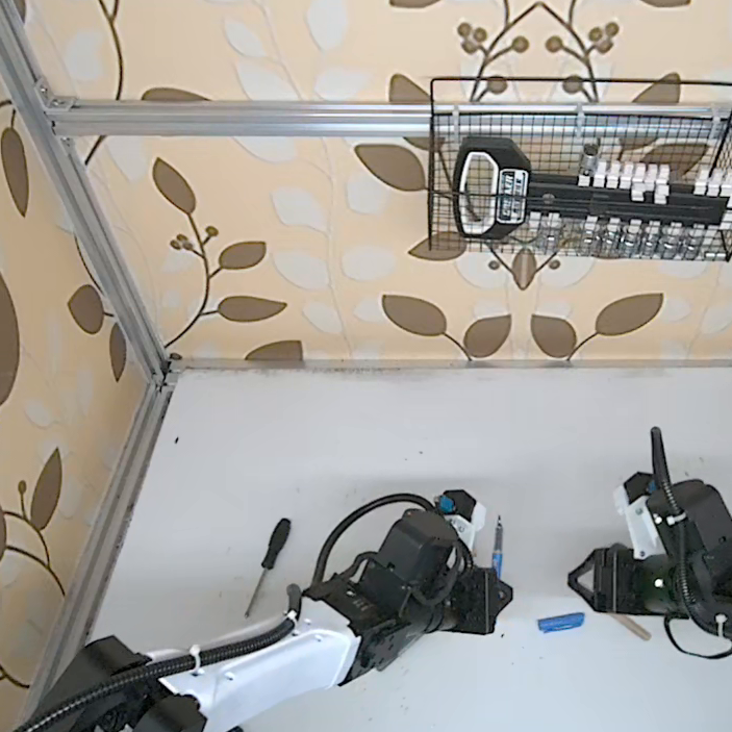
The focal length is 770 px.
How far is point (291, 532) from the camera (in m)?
1.038
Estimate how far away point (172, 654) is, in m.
0.488
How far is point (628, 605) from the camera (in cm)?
77.5
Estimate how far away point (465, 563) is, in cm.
76.2
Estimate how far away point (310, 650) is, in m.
0.577
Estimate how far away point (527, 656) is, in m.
0.929
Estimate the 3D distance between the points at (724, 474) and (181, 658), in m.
0.813
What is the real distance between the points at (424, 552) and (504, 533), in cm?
20.5
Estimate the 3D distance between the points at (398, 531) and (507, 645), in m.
0.320
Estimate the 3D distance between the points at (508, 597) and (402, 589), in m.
0.211
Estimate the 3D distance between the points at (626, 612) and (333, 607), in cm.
30.6
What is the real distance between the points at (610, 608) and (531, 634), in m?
0.199
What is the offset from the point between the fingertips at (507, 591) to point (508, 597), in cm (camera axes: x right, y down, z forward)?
0.1, 0.3, -1.4
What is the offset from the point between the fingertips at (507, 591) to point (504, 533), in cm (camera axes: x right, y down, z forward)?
-0.4, -6.6, 0.1
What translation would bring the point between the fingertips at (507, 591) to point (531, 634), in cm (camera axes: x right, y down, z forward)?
3.2, 6.5, 6.4
